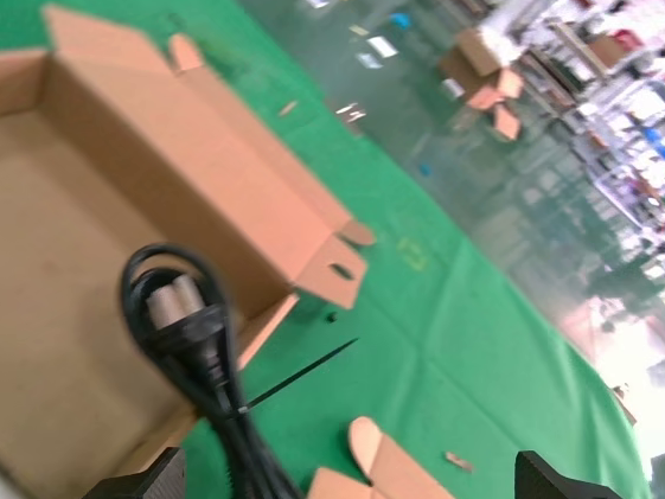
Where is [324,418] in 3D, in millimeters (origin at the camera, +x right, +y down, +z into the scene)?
(-6, 129, 351)

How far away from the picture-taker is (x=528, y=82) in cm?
650.2

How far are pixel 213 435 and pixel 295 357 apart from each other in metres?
0.098

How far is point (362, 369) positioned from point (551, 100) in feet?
23.434

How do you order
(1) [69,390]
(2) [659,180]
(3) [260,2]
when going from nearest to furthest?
(1) [69,390] < (3) [260,2] < (2) [659,180]

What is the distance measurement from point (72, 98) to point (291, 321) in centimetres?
23.5

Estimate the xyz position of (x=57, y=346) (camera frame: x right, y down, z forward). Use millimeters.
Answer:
(-159, 56, 261)

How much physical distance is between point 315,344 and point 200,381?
0.567 feet

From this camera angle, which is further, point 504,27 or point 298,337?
point 504,27

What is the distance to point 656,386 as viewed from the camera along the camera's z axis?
3.633 metres

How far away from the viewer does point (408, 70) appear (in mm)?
4091

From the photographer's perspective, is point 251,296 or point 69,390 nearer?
point 69,390

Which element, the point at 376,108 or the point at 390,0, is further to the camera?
the point at 390,0

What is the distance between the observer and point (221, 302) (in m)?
0.239

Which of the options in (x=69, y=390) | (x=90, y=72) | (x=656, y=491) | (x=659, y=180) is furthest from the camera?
(x=659, y=180)

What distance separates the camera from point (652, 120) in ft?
20.179

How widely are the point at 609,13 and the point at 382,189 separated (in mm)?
7078

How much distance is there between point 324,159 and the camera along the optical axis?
1.904 feet

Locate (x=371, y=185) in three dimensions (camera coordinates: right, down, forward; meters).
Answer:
(0.051, -0.084, 0.616)

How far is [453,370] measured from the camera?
1.602 ft

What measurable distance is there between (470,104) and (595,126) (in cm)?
318.6

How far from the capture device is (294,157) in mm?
537

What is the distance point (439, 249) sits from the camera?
63.0cm
